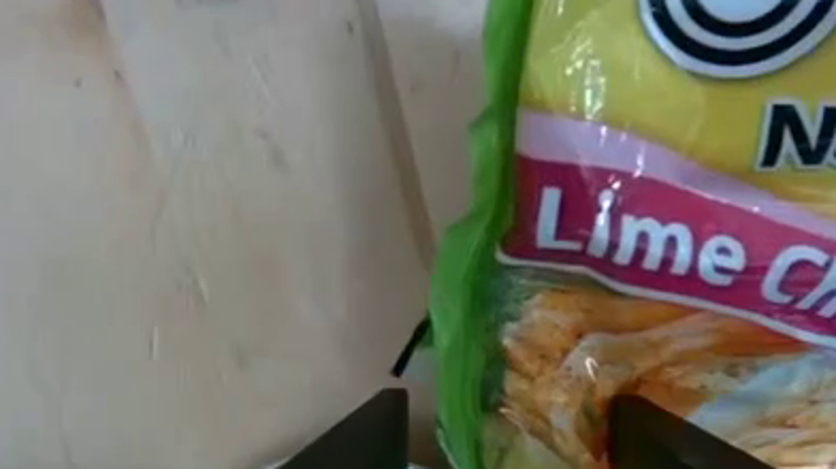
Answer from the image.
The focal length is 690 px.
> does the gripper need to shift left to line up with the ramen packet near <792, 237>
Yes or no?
No.
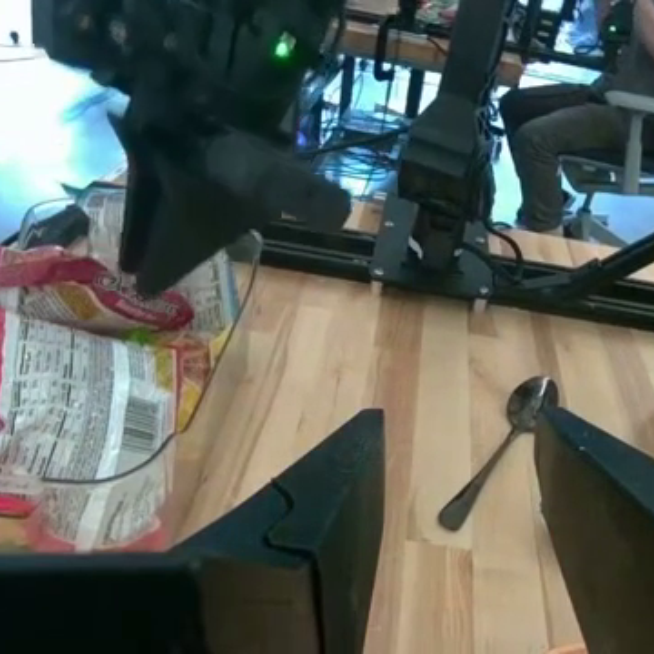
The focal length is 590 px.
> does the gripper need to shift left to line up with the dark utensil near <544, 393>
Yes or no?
No.
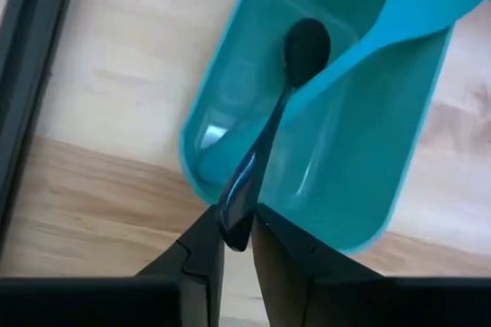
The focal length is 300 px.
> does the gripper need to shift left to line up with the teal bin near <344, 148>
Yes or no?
No.
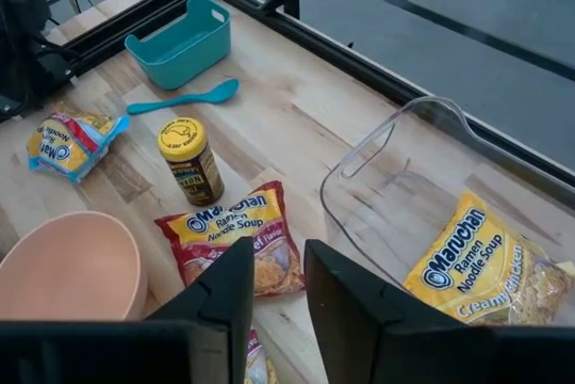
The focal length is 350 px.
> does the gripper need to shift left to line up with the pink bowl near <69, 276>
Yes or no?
Yes.
